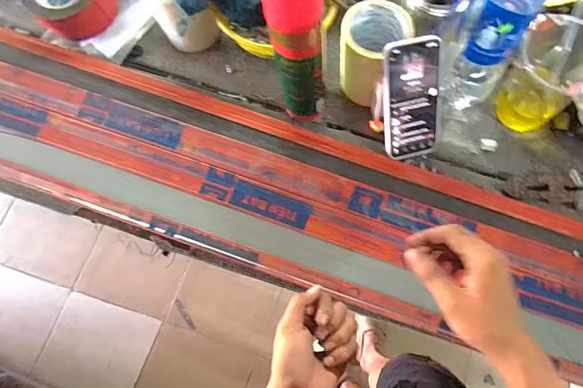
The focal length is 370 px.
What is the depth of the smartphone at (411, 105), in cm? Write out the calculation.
Opposite edges: (412, 38), (408, 158)
Real span across the view ≈ 17.0 cm
Apparent span = √((412 - 408)² + (158 - 38)²) = 120 px
Distance = focal length · real span / apparent span = 370 · 17.0 / 120 = 52.4 cm
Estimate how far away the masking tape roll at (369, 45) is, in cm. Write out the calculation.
Opposite edges: (400, 6), (346, 96)
Real span across the view ≈ 15.4 cm
Apparent span = √((400 - 346)² + (96 - 6)²) = 105 px
Distance = focal length · real span / apparent span = 370 · 15.4 / 105 = 54.3 cm
